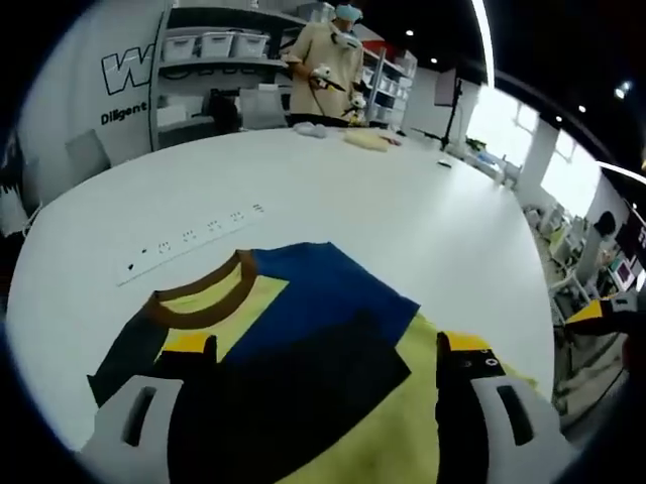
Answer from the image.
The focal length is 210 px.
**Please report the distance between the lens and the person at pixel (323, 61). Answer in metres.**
0.900 m

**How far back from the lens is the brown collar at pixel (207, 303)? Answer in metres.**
0.188 m

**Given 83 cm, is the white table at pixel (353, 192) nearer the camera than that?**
yes

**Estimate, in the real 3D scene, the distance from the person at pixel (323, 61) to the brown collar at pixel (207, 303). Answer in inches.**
51.7 in

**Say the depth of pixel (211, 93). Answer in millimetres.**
1668 mm

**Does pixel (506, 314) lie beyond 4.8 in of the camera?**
yes

